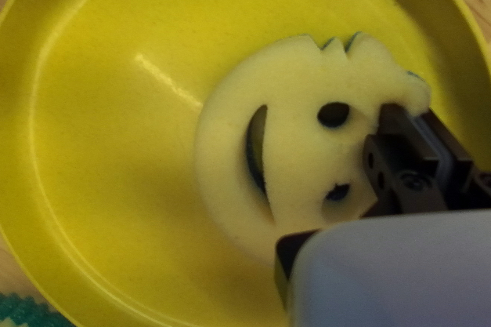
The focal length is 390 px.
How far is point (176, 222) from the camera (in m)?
0.22
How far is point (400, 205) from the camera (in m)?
0.10
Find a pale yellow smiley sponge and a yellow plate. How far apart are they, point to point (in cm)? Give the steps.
Pale yellow smiley sponge: at (297, 96), depth ≈ 16.1 cm
Yellow plate: at (122, 121), depth ≈ 20.7 cm
Offset in the image plane ≈ 8.8 cm
Depth offset = 20.7 − 16.1 = 4.6 cm
Total distance = √(offset in the image plane² + depth offset²) = √(8.8² + 4.6²) = 9.9 cm
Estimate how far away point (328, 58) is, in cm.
15.6
